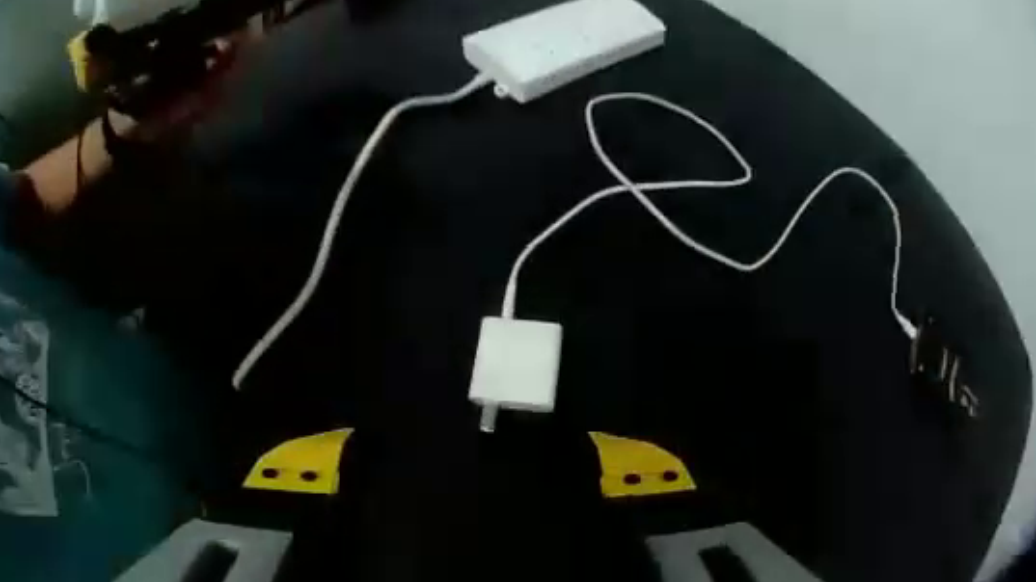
[request] Is the white charger block at 519,351's width bigger than 2 centimeters? Write 1 for yes and 0 for no.
[reply] 1
[request] Which has the lower depth value, the white power strip at 566,43 or the white charger block at 519,351?
[reply] white charger block
